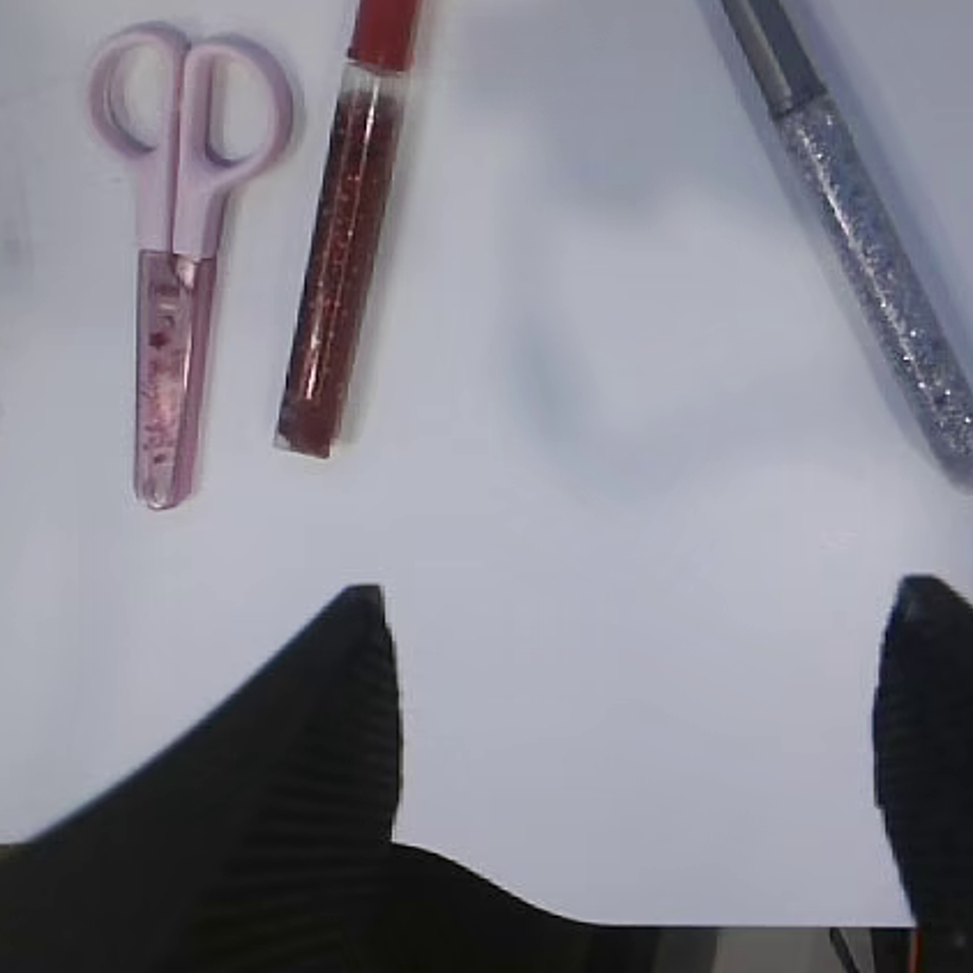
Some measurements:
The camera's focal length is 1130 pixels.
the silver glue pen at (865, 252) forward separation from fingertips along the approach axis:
14.0 centimetres
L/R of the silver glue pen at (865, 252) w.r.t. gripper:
right
